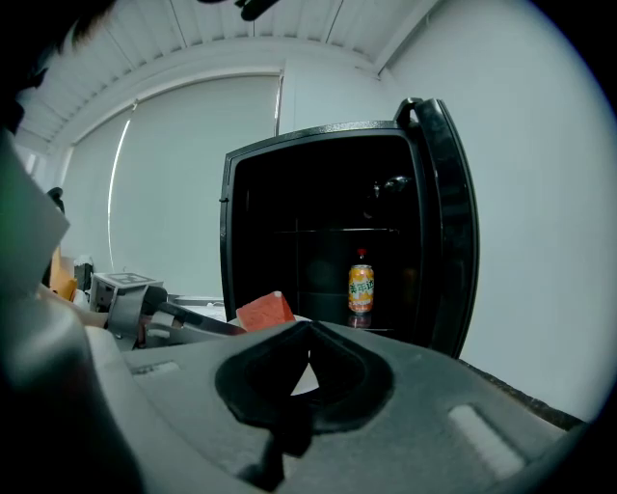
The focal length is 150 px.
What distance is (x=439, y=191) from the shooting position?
13.4 cm

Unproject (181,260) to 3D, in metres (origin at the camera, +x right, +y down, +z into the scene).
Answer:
(-0.912, 0.096, 0.845)

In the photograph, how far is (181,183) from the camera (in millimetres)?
821

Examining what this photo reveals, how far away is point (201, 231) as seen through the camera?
0.870 meters

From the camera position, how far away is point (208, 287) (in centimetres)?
89.0

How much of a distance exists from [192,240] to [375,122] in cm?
115.6

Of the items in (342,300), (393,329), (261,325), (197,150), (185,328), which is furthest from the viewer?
(197,150)

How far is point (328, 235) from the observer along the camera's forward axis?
1.657ft

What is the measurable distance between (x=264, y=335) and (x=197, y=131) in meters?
1.504

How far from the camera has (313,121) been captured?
80.1 cm

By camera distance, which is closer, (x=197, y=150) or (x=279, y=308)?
(x=279, y=308)

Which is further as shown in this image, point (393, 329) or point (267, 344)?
point (393, 329)

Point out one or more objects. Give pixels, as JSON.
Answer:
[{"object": "door", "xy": [449, 232]}]

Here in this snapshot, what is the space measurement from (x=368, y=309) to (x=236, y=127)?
1407 millimetres

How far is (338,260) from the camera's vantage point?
0.495m

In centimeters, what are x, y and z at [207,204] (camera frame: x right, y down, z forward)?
(-70.4, -29.5, 87.2)

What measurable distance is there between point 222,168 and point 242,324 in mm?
1112

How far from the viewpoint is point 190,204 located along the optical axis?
2.770ft
